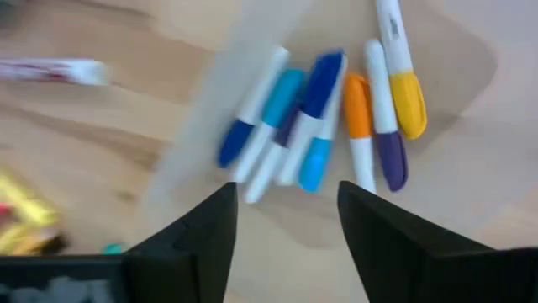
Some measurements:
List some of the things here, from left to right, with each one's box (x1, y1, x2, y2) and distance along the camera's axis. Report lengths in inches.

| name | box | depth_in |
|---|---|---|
| white tube | [0, 58, 108, 86] | 7.6 |
| yellow object | [0, 175, 57, 228] | 10.0 |
| blue capped marker | [218, 46, 290, 168] | 6.9 |
| light blue capped marker | [232, 69, 304, 183] | 6.6 |
| white tube | [232, 122, 275, 183] | 7.1 |
| white tube | [237, 46, 290, 125] | 6.9 |
| white tube | [245, 142, 287, 204] | 7.1 |
| purple capped marker | [245, 102, 301, 204] | 7.1 |
| blue capped marker | [276, 50, 345, 185] | 6.1 |
| white tube | [276, 112, 322, 186] | 6.6 |
| light blue capped marker | [298, 56, 347, 193] | 6.9 |
| orange capped marker | [344, 73, 376, 194] | 6.2 |
| yellow object | [344, 73, 373, 139] | 6.2 |
| white tube | [350, 138, 377, 194] | 6.4 |
| purple capped marker | [365, 40, 408, 192] | 6.3 |
| white tube | [365, 40, 398, 134] | 6.1 |
| yellow capped marker | [377, 0, 427, 140] | 5.8 |
| white tube | [377, 0, 413, 75] | 5.7 |
| yellow object | [390, 72, 427, 140] | 5.9 |

